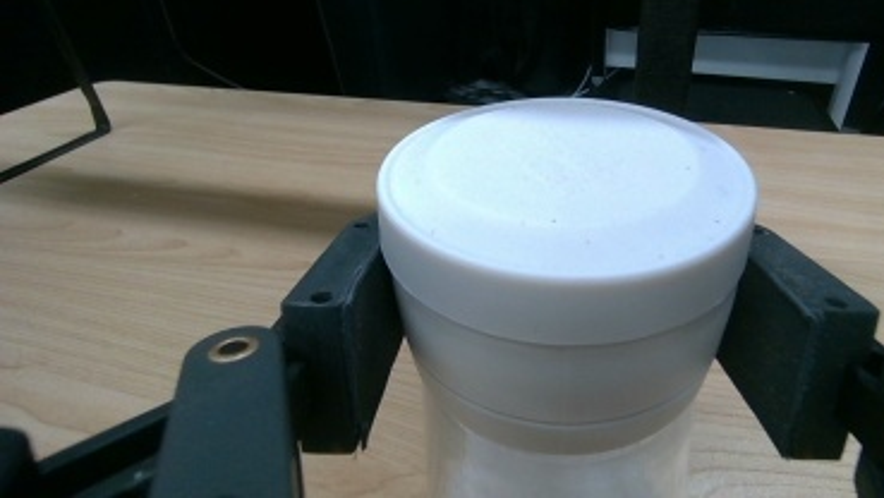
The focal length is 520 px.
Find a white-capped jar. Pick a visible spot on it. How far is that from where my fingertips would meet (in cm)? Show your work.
Where the fingertips would meet: at (548, 240), depth: about 11.2 cm
White-capped jar: at (566, 204), depth: about 7.3 cm
Ahead = object depth - fingertip depth = 7.3 - 11.2 = -3.9 cm
Right of the fingertips: about -0.1 cm
Down from the fingertips: about -0.7 cm
Total distance = sqrt(ahead^2 + right^2 + down^2) = sqrt((-3.9)^2 + (-0.1)^2 + (-0.7)^2) = 4.0 cm
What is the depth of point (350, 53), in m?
1.30
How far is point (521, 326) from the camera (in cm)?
6.5
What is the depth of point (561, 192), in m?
0.07
